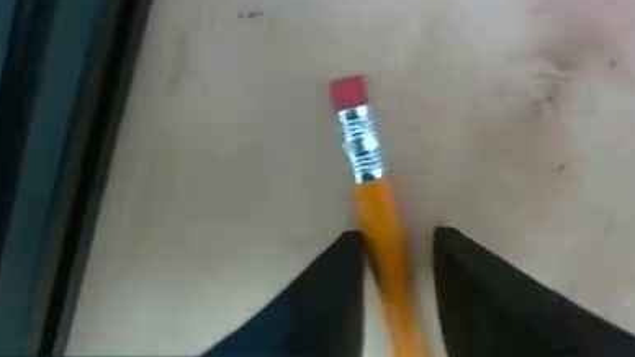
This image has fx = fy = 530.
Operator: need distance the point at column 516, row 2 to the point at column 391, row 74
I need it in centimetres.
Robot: 2.6
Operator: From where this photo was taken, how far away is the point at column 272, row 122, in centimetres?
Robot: 10.0
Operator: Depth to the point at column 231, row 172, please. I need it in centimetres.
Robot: 10.3
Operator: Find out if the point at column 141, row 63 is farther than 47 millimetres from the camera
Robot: yes
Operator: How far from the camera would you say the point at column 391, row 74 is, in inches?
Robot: 3.8
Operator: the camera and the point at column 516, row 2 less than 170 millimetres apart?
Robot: yes
